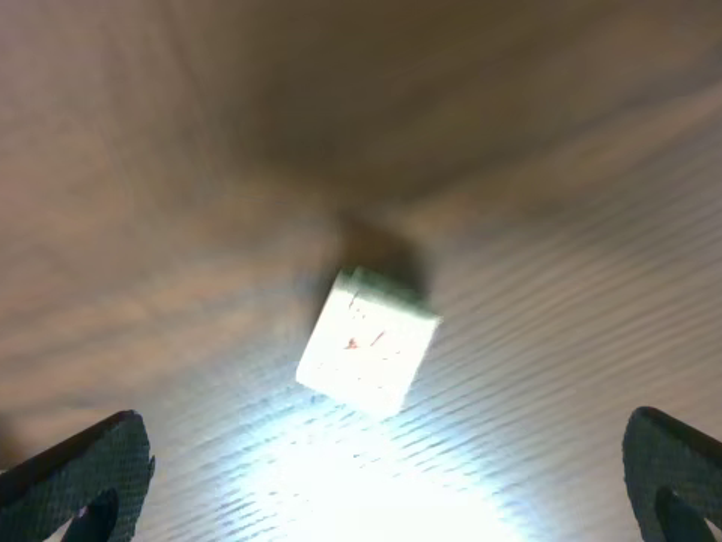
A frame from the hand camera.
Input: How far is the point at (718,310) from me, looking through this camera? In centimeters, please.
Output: 16.6 centimetres
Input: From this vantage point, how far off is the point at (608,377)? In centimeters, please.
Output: 17.0 centimetres
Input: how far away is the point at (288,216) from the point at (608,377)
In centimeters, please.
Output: 12.7 centimetres
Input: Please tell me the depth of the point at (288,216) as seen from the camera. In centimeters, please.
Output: 17.2 centimetres
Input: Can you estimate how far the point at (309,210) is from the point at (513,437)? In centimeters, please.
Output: 10.9 centimetres
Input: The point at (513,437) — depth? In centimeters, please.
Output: 17.4 centimetres
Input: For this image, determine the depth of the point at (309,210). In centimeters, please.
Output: 17.1 centimetres
